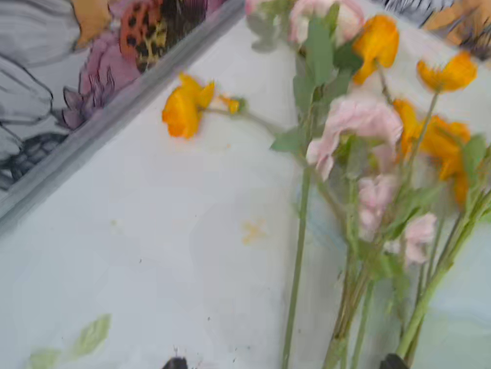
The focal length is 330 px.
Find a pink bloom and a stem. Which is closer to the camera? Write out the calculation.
Pink bloom: at (315, 3), depth ≈ 32.5 cm
Stem: at (305, 179), depth ≈ 28.9 cm
Compare the depths: 28.9 < 32.5
Closer: stem
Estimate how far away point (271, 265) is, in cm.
27.0
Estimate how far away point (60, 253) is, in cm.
25.1
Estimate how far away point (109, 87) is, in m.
0.352
